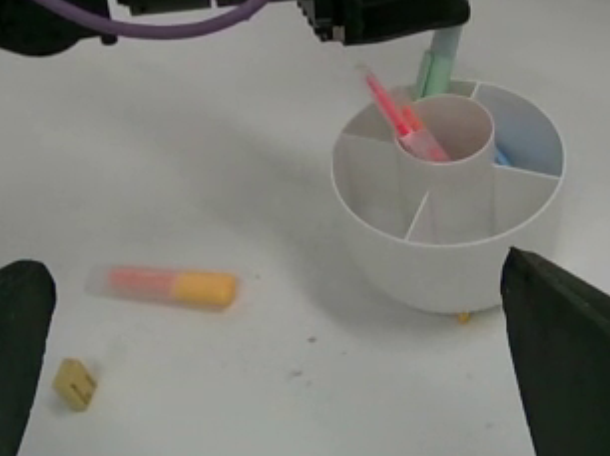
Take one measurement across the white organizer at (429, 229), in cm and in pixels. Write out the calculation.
Actual size: about 13.8 cm
Edge pixels: (449, 94), (449, 311)
Apparent size = 311 - 94 = 217 px
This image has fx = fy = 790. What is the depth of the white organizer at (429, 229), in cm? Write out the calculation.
Depth = focal length * actual size / apparent size = 790 * 13.8 / 217 = 50.2 cm
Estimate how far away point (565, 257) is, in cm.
54.3
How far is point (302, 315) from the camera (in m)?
0.549
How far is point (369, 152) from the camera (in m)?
0.519
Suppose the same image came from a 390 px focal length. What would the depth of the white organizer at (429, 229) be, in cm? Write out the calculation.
Depth = focal length * actual size / apparent size = 390 * 13.8 / 217 = 24.8 cm
